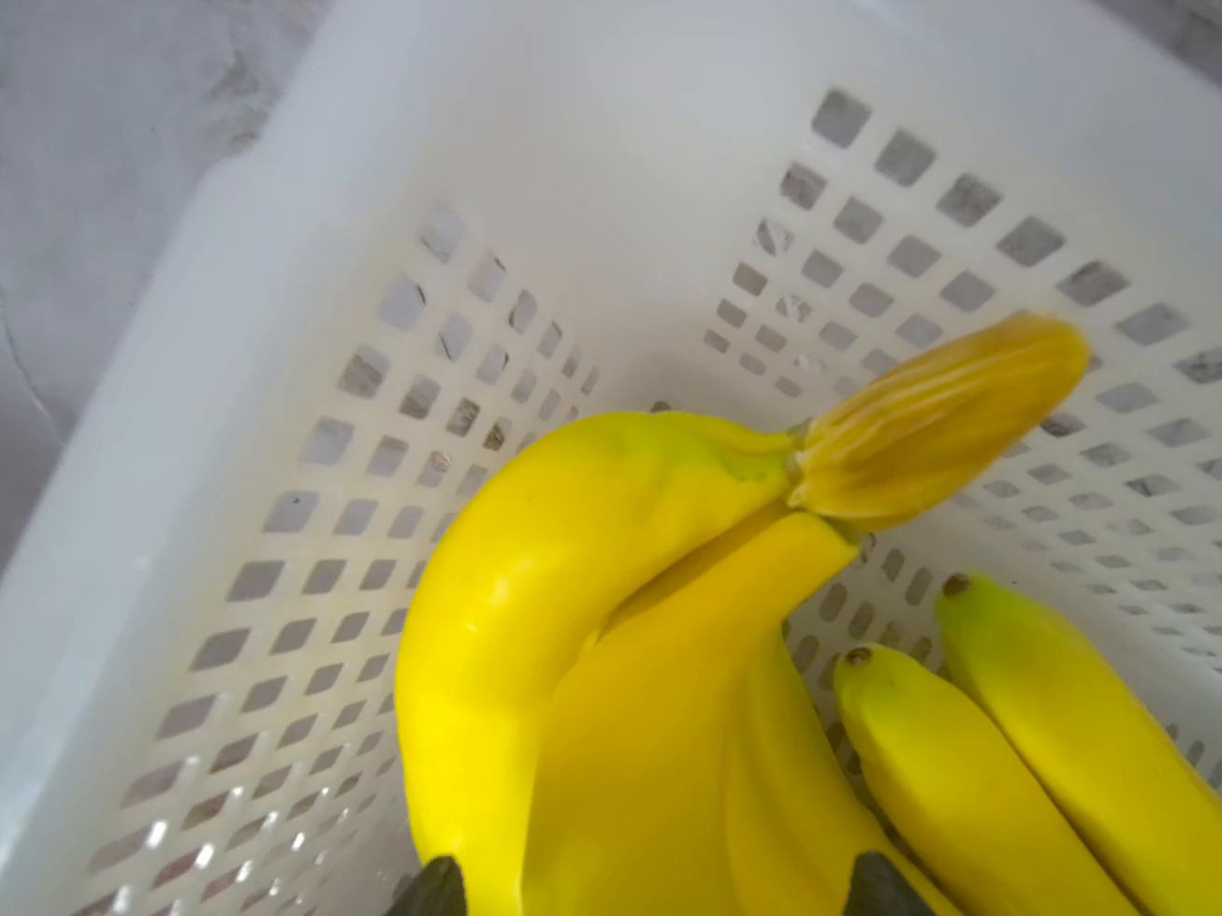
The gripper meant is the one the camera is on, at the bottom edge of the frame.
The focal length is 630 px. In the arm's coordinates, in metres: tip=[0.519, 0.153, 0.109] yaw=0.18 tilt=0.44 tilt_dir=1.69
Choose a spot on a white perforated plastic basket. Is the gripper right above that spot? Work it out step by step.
White perforated plastic basket: pixel (164, 458)
Spot straight below the gripper: (663, 889)
Error right in the image ≈ -0.058 m
Error up in the image ≈ 0.058 m
Image right, in the arm's axes = (cos(yaw), sin(yaw)) = (cos(0.18), sin(0.18)) = (0.984, 0.179)
Image up, in the arm's axes = (-sin(yaw), cos(yaw)) = (-0.179, 0.984)
Move = error right * image right + error up * image up = -0.058 * (0.984, 0.179) + 0.058 * (-0.179, 0.984) = (-0.067, 0.047) m
Target = tip + move = (0.519, 0.153) + (-0.067, 0.047) = (0.452, 0.200) m
Length of the move = sqrt((-0.067)^2 + 0.047^2) = 0.082 m
Lined up (within 0.02 m)? 0.082 >= 0.02, so no
